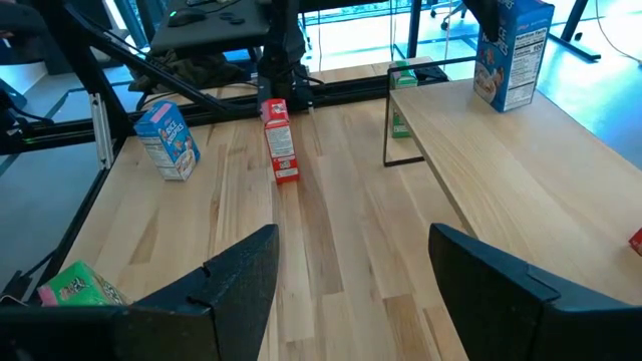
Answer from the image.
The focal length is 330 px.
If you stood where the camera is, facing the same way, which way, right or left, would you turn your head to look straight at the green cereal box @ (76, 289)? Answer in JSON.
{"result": "left"}
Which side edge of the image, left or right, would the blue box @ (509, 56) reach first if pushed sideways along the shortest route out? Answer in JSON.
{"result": "right"}
